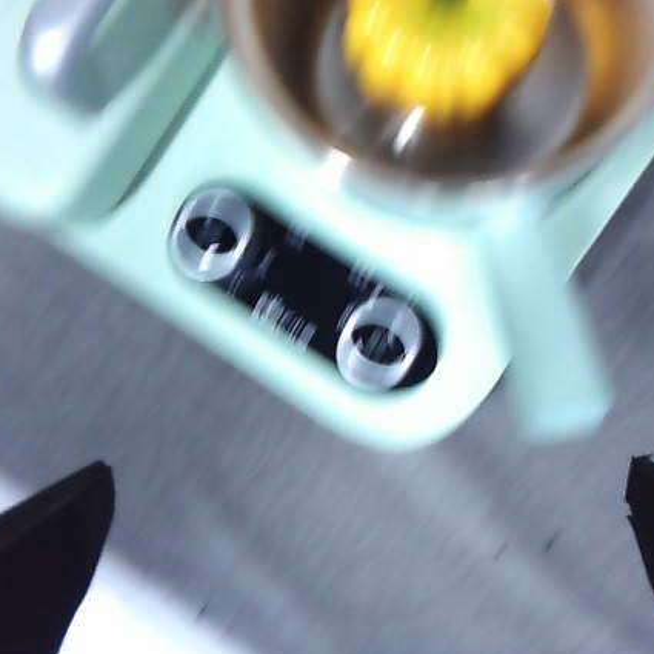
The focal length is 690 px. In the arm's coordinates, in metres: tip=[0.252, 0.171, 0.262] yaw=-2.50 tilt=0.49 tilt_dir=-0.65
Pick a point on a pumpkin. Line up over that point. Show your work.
Pumpkin: pixel (448, 22)
Where the gripper would land: (428, 425)
Error right in the picture ≈ 0.011 m
Error up in the picture ≈ 0.149 m
Picture right, in the arm's axes = (cos(yaw), sin(yaw)) = (cos(-2.50), sin(-2.50)) = (-0.801, -0.598)
Picture up, in the arm's axes = (-sin(yaw), cos(yaw)) = (0.598, -0.801)
Move = error right × picture right + error up × picture up = 0.011 × (-0.801, -0.598) + 0.149 × (0.598, -0.801) = (0.080, -0.126) m
Target = tip + move = (0.252, 0.171) + (0.080, -0.126) = (0.332, 0.045) m
Distance to move = √(0.080² + (-0.126)²) = 0.149 m
Lined up already (within 0.02 m)? 0.149 ≥ 0.02, so no
